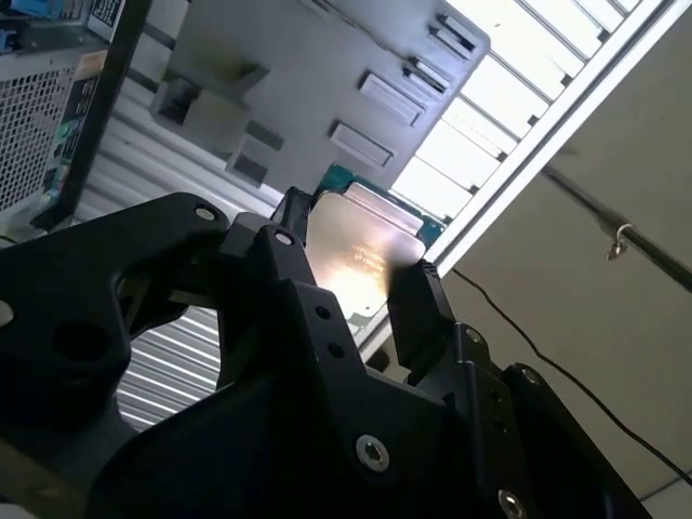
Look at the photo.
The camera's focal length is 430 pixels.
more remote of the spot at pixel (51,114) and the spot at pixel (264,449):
the spot at pixel (51,114)
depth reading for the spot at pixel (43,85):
27 cm
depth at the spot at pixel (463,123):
39 cm
